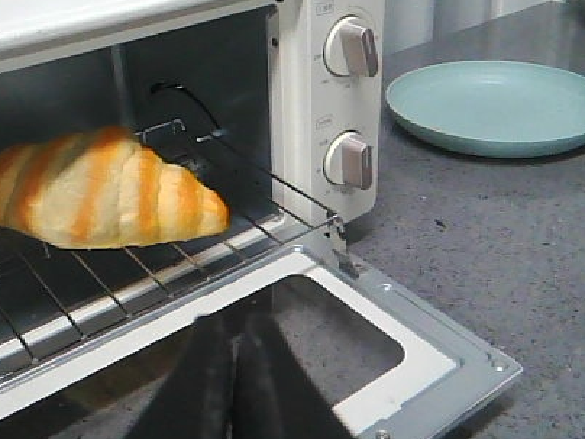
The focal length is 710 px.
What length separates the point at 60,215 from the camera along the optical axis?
35.9 cm

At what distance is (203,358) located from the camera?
0.10 meters

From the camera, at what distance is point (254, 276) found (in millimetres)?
438

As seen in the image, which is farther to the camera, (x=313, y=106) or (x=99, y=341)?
(x=313, y=106)

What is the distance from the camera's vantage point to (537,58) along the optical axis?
2.685ft

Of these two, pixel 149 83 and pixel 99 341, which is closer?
pixel 99 341

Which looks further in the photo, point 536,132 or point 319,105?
point 536,132

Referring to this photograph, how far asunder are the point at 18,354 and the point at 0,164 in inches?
4.03

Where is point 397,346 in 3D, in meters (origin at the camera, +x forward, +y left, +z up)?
(0.382, -0.054, -0.065)

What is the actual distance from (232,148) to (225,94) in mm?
36

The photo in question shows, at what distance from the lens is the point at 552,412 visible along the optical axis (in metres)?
0.38

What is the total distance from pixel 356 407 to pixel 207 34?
0.24 m

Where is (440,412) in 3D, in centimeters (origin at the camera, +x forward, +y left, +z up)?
(33.9, -6.6, -8.6)

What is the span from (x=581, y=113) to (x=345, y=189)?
0.32 meters

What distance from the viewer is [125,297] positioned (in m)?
0.42

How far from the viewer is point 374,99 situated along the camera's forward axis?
1.481ft

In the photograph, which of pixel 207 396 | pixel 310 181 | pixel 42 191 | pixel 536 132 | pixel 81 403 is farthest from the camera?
pixel 536 132

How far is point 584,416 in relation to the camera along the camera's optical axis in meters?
0.38

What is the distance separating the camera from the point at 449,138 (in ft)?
2.04

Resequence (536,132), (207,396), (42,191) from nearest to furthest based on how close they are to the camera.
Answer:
(207,396)
(42,191)
(536,132)

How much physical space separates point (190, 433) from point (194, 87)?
1.384ft

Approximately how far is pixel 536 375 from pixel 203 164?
0.822 feet

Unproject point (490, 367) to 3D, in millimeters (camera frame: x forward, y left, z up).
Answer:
(362, -94, -70)
